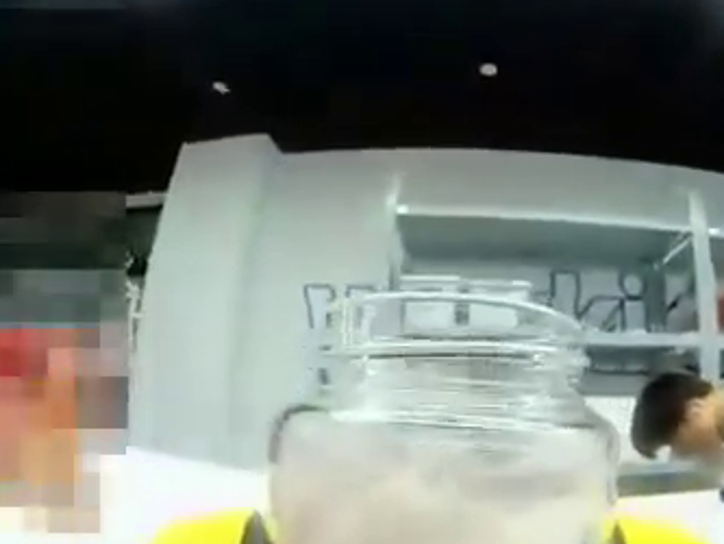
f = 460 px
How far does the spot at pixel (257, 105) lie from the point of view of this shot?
8.5 feet

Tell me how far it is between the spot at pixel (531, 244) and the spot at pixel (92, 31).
8.8 feet

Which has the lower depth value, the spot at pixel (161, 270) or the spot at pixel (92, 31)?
The spot at pixel (92, 31)

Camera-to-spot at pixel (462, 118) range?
8.3 feet

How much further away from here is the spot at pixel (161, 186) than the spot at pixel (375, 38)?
5.0 feet

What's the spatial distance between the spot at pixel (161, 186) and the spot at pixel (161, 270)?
4.0 feet

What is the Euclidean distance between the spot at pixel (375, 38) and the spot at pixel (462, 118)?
2.5 feet

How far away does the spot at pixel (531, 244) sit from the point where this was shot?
7.3 feet

